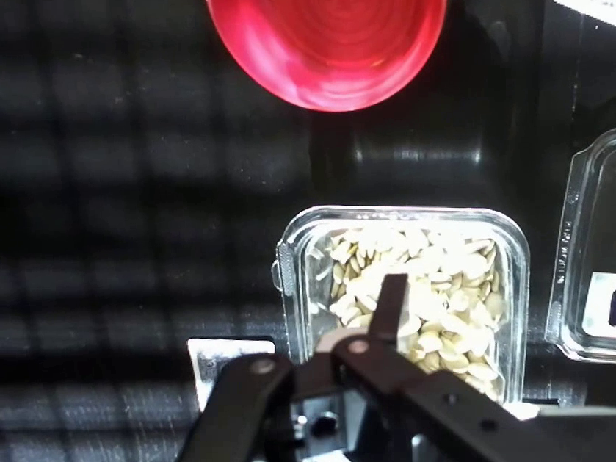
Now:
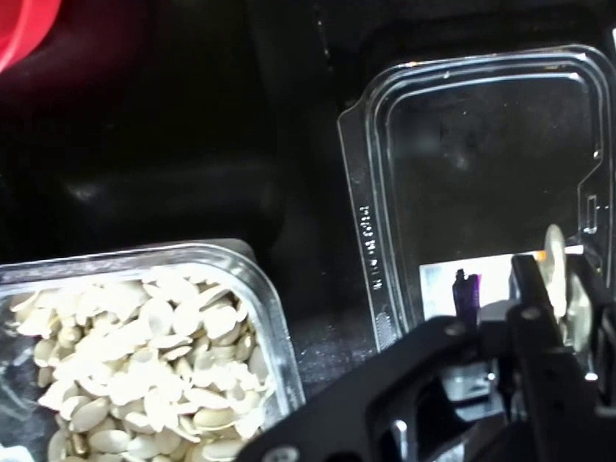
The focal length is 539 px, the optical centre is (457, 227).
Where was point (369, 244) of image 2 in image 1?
[564, 249]
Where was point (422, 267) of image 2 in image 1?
[594, 274]
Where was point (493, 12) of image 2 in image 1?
out of view
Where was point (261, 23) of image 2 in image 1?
[537, 81]
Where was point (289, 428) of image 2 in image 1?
on the gripper
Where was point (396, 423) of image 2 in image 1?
on the gripper
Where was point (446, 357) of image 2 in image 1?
on the gripper
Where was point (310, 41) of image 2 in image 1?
[567, 99]
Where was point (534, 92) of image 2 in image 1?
out of view
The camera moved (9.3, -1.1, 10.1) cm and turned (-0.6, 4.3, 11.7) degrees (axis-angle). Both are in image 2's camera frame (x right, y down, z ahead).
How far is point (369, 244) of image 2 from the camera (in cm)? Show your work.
Same point in image 1: (564, 249)
Lens distortion: small
With the camera's turn undone = (564, 249) rotated by (0.6, -4.3, -11.7) degrees = (524, 225)
Disparity in x = 524 - 369 = 155 px
Pixels from centre = 524 - 457 = 67 px
Depth = (focal length * move right - pixels from centre * move ahead) / disparity = (539 * 9.3 - 67 * 10.1) / 155 = (5012.7 - 676.7) / 155 = 4336 / 155 = 28.0 cm
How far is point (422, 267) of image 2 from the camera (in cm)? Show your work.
Same point in image 1: (594, 274)
Lens distortion: small
With the camera's turn undone = (594, 274) rotated by (0.6, -4.3, -11.7) degrees = (558, 243)
Disparity in x = 558 - 422 = 136 px
Pixels from centre = 558 - 457 = 101 px
Depth = (focal length * move right - pixels from centre * move ahead) / disparity = (539 * 9.3 - 101 * 10.1) / 136 = (5012.7 - 1020.1) / 136 = 3992.6 / 136 = 29.4 cm
